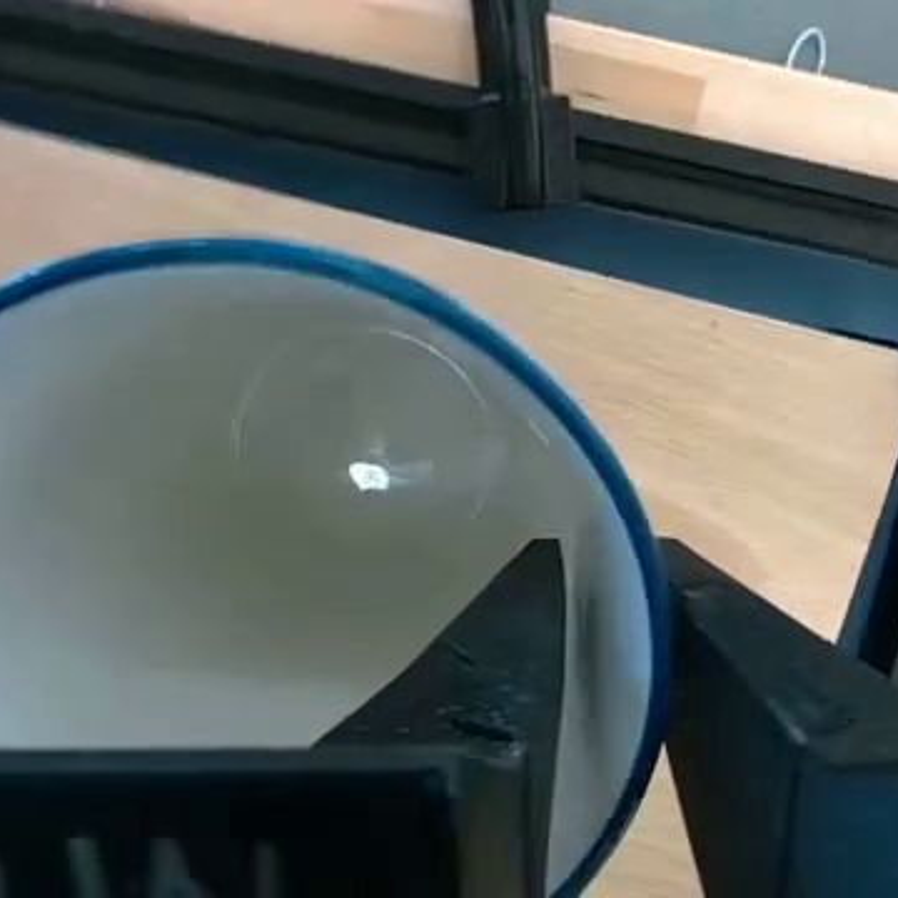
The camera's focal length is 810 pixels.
For the gripper to line up with the mug at <180, 482>, what vertical move in the gripper's own frame is needed (inches)?
0.3 inches up

By how much, and which way, is the mug at <180, 482> off to the side of the gripper (inches)?
2.6 inches to the left

Camera distance of the mug at <180, 482> (inches)?
about 4.9 inches

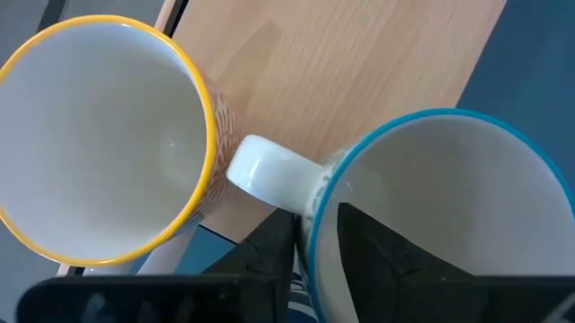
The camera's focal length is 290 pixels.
For the gripper to line up with the white handle at <270, 171>, what vertical move in the gripper's own frame is needed (inches)?
0.9 inches up

By how much, and which way, is the mug at <450, 178> off to the side of the gripper (inches)?
2.0 inches to the right

Camera distance of the white handle at <270, 171> (inches)?
about 3.5 inches

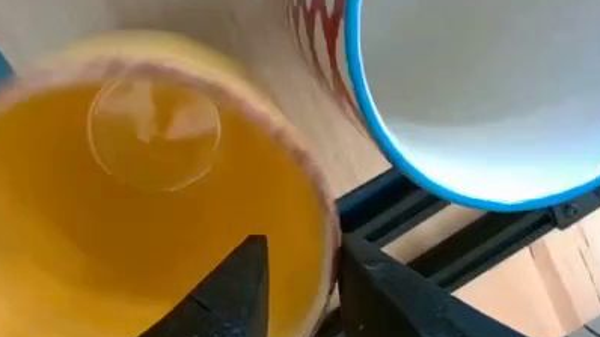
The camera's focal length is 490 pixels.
By how much, and which way, is the mug at <56, 248> off to the side of the gripper (inches)?
2.9 inches to the left

Camera distance of the mug at <56, 248> (inches)?
about 5.7 inches

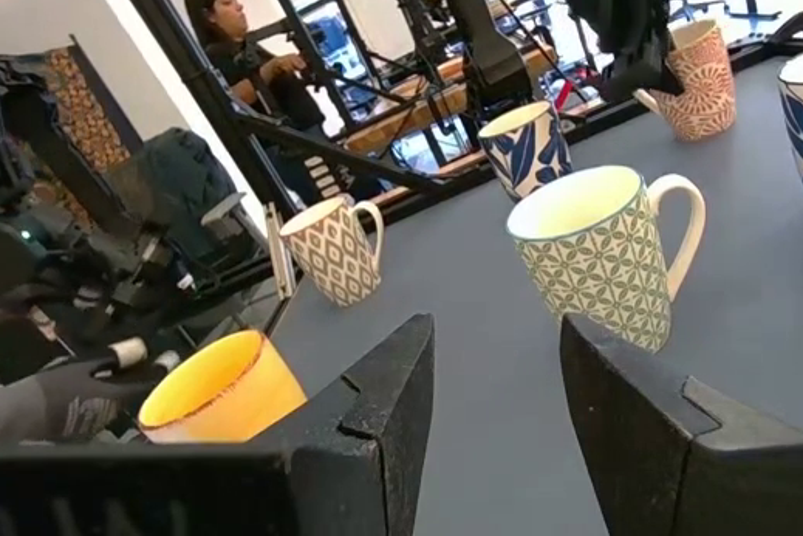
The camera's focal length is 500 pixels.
By how much, and which way, is the patterned mug at <523, 143> off to the side of the gripper (inches)?
2.1 inches to the right

Camera distance of the white handle at <672, 182> (inches)?
about 11.5 inches

